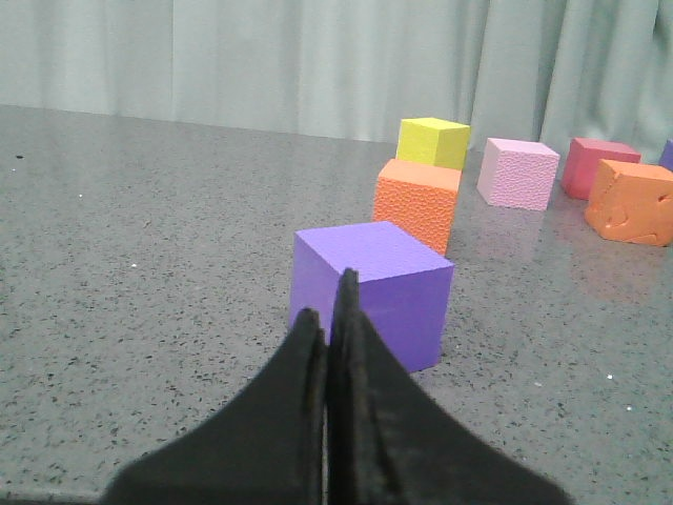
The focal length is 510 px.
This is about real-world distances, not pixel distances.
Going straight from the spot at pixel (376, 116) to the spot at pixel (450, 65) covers thirteen centimetres.
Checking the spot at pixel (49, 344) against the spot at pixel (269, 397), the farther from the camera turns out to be the spot at pixel (49, 344).
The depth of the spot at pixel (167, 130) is seventy centimetres.
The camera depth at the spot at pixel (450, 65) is seventy-four centimetres.
